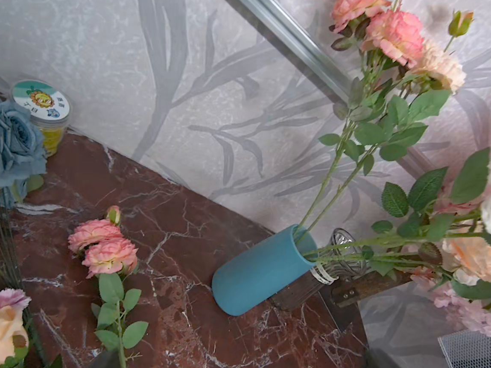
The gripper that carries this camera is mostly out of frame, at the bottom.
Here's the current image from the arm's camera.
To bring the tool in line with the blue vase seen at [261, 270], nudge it right.
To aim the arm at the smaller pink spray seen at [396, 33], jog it eight inches to the right and four inches up.
